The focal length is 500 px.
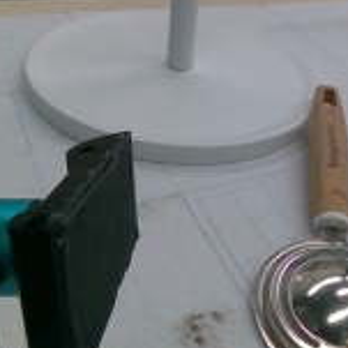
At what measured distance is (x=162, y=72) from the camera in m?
0.356

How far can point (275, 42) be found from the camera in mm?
418

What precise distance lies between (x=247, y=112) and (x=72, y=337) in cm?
26.5

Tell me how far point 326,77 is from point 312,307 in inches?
9.24

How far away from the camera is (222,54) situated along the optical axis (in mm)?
389

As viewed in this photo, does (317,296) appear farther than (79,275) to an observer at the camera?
Yes

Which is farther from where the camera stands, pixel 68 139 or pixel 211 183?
pixel 68 139

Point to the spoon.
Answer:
(340,310)

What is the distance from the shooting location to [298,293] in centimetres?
22.1

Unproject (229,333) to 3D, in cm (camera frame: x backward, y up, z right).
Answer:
(-20.7, -6.5, 2.3)

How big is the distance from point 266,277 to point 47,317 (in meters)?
0.170

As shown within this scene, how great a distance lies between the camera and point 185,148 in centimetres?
28.7

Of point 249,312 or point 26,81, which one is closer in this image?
point 249,312

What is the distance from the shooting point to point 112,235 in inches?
3.56

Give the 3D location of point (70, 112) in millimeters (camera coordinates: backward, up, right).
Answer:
(-305, 37, -60)

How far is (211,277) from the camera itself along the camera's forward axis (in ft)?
0.750

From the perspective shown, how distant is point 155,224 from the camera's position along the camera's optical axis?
0.253 m

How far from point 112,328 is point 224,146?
125 millimetres
